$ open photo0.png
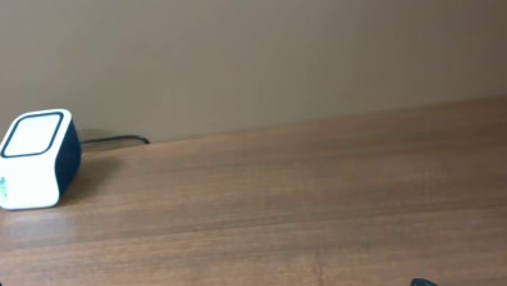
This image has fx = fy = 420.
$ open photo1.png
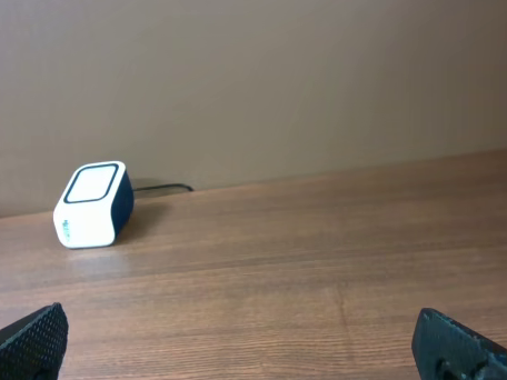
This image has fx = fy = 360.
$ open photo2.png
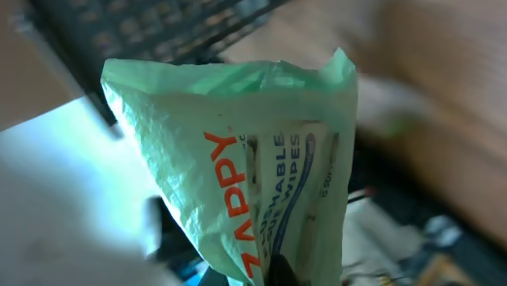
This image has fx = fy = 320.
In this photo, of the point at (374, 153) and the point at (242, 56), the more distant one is the point at (242, 56).
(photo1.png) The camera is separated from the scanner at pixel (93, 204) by 19.7 inches.
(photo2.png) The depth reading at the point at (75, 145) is 93.7 inches.
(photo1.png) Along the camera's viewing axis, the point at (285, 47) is 21.4 inches out.
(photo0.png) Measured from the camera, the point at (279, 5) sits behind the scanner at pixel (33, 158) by 3.4 inches.
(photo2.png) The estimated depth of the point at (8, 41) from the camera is 26.0 inches.
